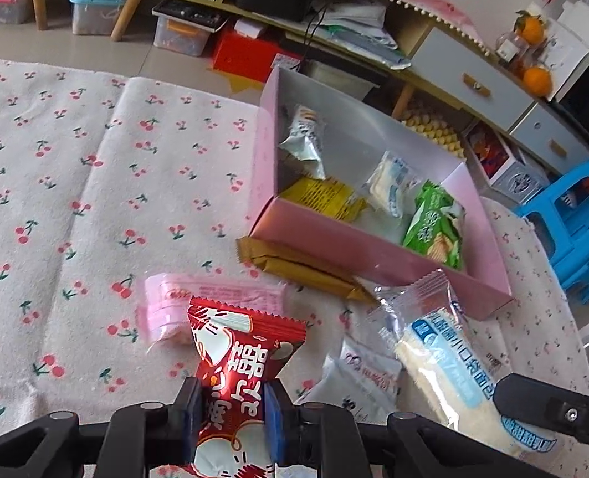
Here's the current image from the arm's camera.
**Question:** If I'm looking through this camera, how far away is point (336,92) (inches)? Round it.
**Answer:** The depth is 16 inches.

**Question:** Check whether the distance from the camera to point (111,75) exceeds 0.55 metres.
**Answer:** No

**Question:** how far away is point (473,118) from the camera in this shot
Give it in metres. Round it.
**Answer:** About 1.52 metres.

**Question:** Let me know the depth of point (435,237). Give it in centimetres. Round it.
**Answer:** Depth: 33 centimetres.

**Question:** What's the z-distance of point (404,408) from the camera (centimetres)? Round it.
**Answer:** The camera is 26 centimetres from point (404,408).

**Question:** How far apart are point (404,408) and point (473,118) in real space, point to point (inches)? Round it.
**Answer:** That's roughly 61 inches.

